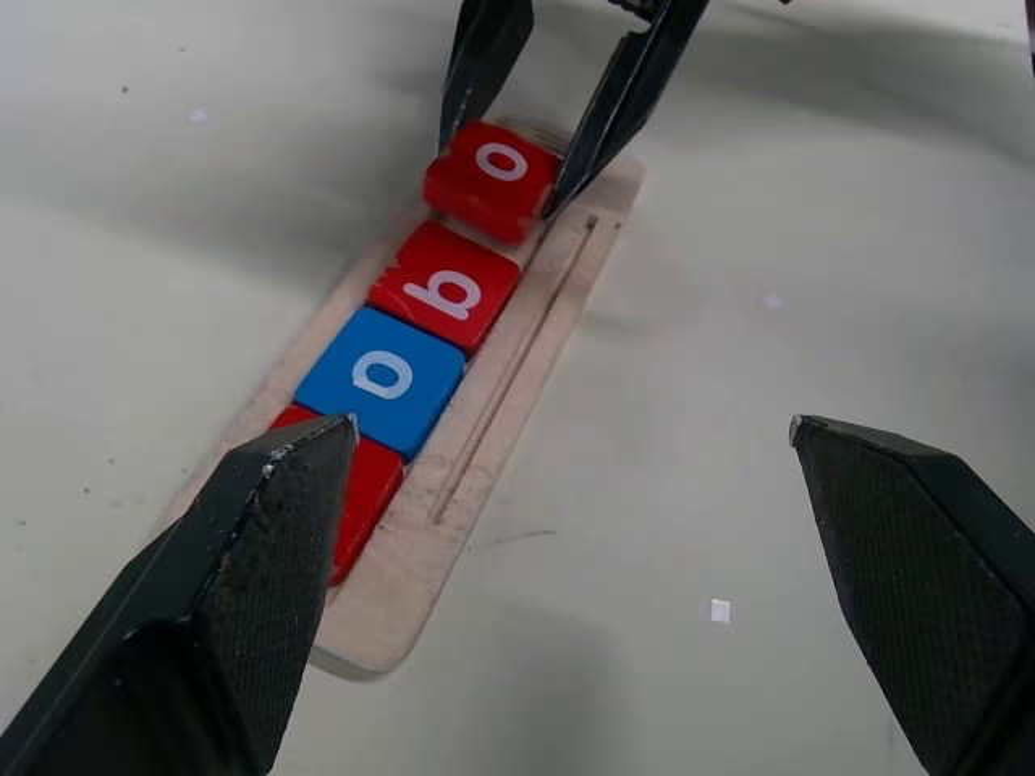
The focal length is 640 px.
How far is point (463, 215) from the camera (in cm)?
17.5
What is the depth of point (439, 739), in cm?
12.1
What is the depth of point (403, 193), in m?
0.184
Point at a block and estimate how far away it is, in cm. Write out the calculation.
Location: (494, 178)
Edges: (443, 155), (544, 204)
Span in pixels = √((544 - 443)² + (204 - 155)²) = 112 px
Actual span ≈ 3.1 cm
Depth = focal length · actual span / span in pixels = 640 · 3.1 / 112 = 17.7 cm
